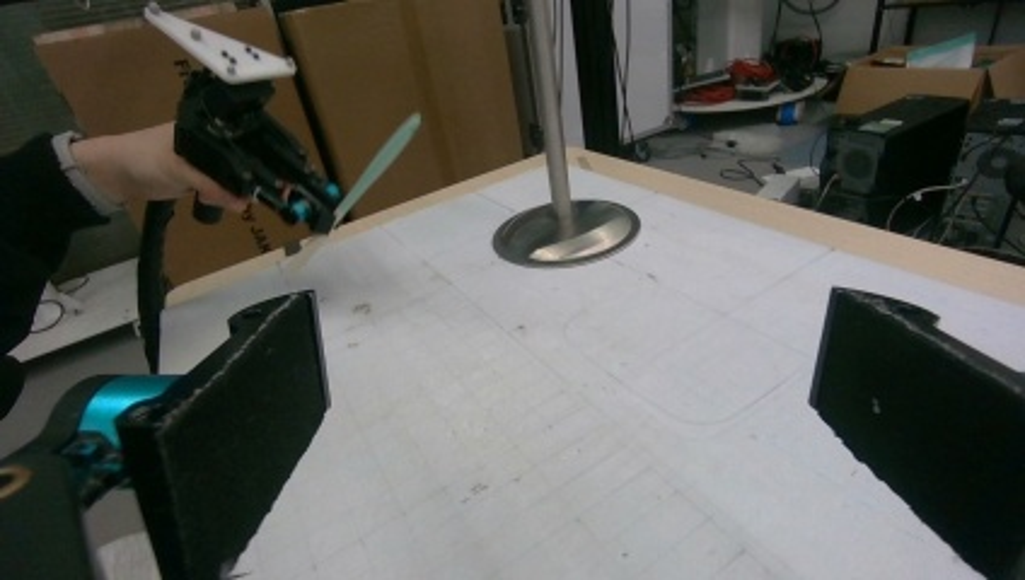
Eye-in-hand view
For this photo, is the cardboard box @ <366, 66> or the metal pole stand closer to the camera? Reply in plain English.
Between the cardboard box @ <366, 66> and the metal pole stand, the one more in the foreground is the metal pole stand.
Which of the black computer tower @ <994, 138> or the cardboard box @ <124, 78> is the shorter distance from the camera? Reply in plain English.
Checking the black computer tower @ <994, 138> against the cardboard box @ <124, 78>, the one with less depth is the black computer tower.
